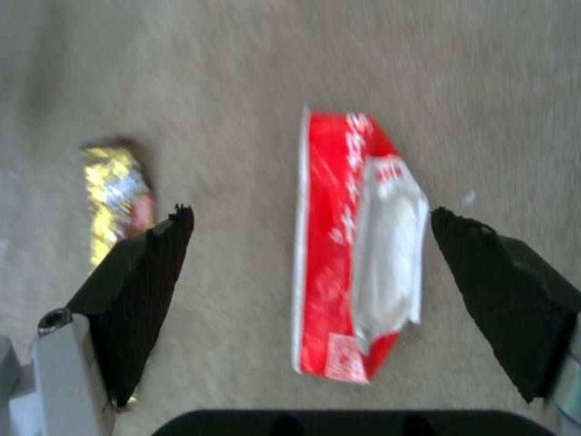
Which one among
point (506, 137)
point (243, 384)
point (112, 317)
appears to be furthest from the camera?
point (243, 384)

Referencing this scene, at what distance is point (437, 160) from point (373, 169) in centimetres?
5.4

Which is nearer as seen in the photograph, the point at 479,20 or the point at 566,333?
the point at 566,333

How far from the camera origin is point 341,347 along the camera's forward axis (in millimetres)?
230

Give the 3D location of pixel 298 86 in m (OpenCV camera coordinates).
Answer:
(0.006, -0.090, 0.269)

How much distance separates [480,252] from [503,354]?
2.4 centimetres

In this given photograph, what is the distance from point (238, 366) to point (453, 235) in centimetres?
22.4

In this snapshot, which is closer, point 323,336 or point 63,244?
point 323,336

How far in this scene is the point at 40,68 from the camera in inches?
14.26

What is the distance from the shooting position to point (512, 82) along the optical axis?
8.85 inches

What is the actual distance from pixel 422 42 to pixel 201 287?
257 mm

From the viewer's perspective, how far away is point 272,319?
27.1cm

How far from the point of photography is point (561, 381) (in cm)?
7.3

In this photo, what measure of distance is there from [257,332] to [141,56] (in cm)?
25.2

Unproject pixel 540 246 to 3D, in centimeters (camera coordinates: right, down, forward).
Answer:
(18.3, 1.5, 21.8)

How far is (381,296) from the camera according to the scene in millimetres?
229

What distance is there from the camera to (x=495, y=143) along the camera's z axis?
0.744 feet

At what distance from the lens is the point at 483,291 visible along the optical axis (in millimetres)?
96

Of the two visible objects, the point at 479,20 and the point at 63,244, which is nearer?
the point at 479,20

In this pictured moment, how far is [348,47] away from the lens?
10.15 inches

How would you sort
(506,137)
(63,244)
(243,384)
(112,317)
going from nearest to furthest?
(112,317)
(506,137)
(243,384)
(63,244)

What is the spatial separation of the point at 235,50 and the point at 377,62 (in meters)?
0.135

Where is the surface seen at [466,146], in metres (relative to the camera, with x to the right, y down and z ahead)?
(0.137, -0.043, 0.232)
